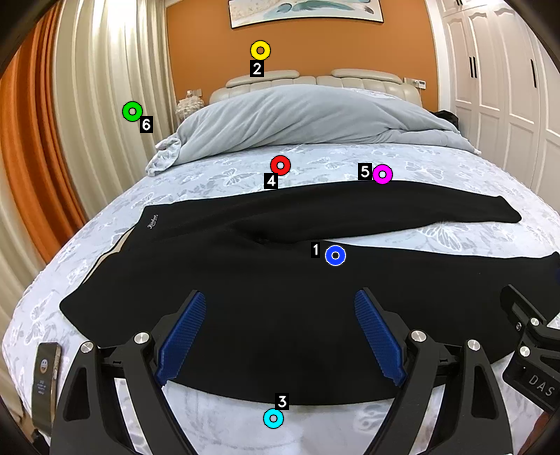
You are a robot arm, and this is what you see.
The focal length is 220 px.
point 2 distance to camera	1406 mm
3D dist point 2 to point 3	2201 mm
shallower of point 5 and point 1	point 1
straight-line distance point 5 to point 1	363 mm
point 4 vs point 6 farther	point 6
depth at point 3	126 mm
